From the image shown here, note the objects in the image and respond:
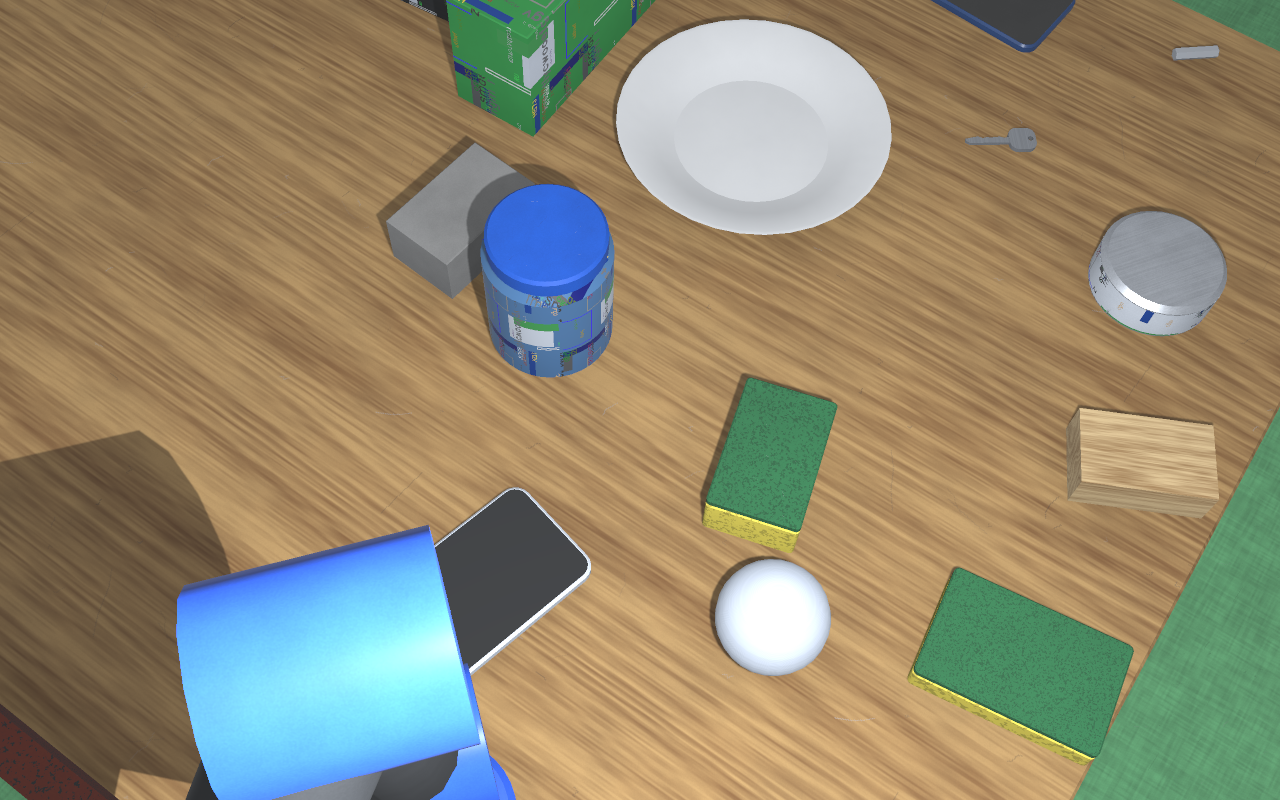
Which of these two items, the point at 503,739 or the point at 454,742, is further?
the point at 503,739

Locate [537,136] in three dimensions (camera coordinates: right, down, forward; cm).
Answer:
(-7.5, -19.3, 99.1)

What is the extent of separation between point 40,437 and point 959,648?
22.99 inches

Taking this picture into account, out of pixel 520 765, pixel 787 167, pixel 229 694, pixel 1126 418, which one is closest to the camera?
pixel 229 694

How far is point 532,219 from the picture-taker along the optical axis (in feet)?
2.689

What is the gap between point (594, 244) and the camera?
812mm

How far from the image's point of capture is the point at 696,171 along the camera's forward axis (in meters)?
0.975

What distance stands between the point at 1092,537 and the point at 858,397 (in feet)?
0.560

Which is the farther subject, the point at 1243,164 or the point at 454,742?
the point at 1243,164

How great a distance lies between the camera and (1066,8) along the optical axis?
1.058 m

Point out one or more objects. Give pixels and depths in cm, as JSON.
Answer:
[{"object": "can", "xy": [1157, 273], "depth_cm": 90.7}]

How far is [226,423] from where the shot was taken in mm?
871

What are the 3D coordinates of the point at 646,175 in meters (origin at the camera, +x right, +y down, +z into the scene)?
(0.005, -0.157, 0.951)

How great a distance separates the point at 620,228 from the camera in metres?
0.954

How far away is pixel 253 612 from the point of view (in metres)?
0.364

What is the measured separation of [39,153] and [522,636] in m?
0.505

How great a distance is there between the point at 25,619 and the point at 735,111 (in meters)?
0.589

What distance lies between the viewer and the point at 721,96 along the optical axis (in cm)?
101.0
